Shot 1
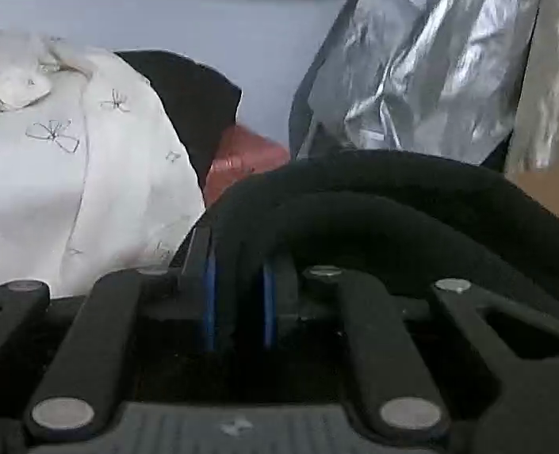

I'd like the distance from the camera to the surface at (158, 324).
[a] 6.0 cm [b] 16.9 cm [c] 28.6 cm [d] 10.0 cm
d
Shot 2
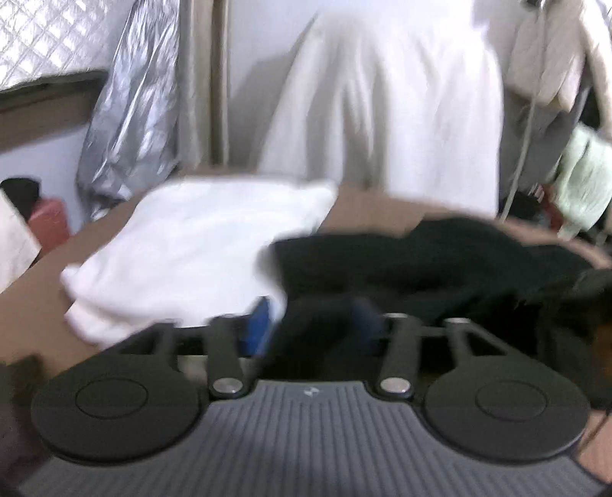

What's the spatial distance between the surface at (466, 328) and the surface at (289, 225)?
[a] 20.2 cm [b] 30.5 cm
b
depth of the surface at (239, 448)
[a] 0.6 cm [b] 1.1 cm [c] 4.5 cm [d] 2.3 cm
c
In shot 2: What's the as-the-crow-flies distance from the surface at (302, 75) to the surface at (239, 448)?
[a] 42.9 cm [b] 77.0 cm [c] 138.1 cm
b
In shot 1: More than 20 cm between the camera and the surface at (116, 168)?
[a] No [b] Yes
b
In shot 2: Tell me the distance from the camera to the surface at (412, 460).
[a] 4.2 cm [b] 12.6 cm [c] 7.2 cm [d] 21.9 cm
a
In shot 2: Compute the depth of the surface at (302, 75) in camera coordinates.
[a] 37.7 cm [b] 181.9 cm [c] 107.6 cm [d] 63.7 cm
d
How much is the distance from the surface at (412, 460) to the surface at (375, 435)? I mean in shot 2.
1.0 cm
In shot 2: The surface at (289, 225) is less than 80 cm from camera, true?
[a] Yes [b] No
a
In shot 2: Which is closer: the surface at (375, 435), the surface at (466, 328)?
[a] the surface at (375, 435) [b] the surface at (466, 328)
a
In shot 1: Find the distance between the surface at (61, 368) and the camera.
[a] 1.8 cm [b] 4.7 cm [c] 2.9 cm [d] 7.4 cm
d
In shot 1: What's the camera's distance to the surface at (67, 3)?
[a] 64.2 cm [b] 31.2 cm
a
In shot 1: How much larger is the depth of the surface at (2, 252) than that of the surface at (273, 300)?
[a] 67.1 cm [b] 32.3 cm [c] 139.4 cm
b
